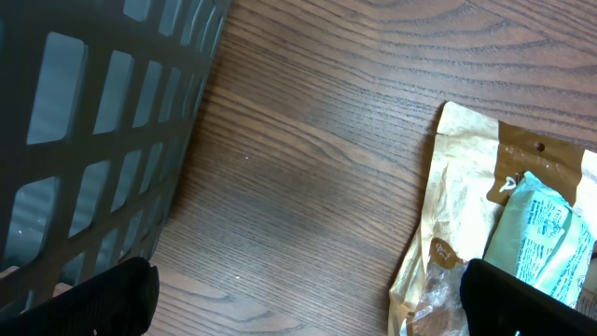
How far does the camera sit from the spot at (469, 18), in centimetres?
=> ~21.4 cm
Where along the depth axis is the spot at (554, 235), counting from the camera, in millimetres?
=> ~194 mm
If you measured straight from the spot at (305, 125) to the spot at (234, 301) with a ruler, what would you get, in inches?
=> ~6.5 in
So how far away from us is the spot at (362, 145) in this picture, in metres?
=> ~0.234 m
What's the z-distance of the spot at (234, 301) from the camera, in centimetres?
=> ~26.6 cm
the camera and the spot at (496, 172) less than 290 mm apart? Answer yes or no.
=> yes
